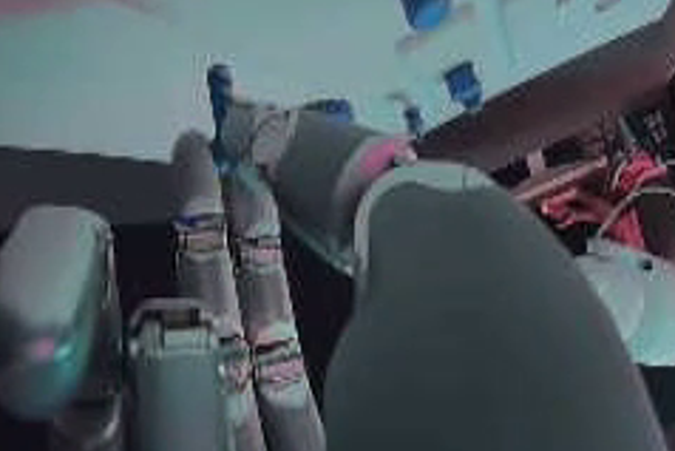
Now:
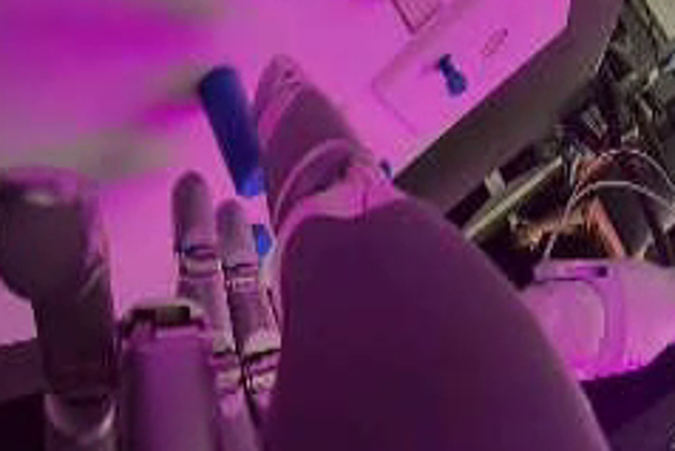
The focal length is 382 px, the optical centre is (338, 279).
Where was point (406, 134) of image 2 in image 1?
[506, 60]
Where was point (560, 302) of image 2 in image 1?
[606, 279]
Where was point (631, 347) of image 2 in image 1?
[659, 347]
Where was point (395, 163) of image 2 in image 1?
[487, 88]
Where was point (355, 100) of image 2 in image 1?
[483, 3]
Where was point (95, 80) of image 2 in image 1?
out of view
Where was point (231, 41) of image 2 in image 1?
out of view
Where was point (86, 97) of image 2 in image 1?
out of view
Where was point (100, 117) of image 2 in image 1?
out of view
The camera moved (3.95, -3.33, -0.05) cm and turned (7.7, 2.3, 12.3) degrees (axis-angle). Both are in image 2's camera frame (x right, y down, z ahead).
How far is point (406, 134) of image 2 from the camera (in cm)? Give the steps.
In image 1: (506, 60)
Lens distortion: too large to triangulate
Depth by eye ≈ 29.1 cm
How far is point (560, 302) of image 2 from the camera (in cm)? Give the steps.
In image 1: (606, 279)
Lens distortion: too large to triangulate
Depth by eye ≈ 34.6 cm
